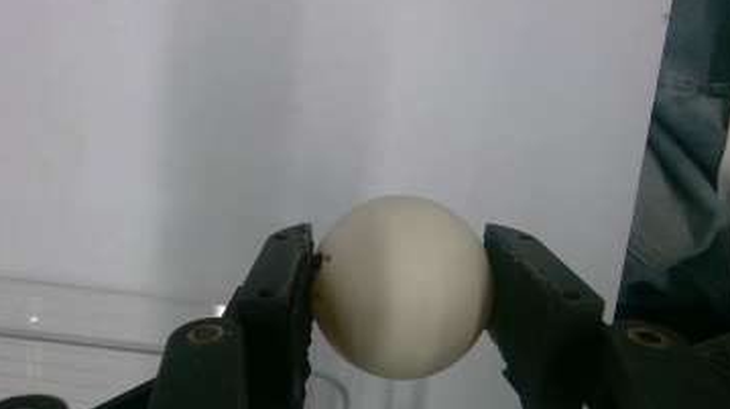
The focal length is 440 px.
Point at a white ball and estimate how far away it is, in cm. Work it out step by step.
Pixel: (403, 277)
Edges: (401, 196), (401, 377)
Size in pixels = 377 - 196 = 181 px
Real size ≈ 3.4 cm
Distance from the camera = focal length · real size / size in pixels = 440 · 3.4 / 181 = 8.3 cm
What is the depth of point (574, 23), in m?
0.209
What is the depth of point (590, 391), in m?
0.067
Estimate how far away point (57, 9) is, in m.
0.235
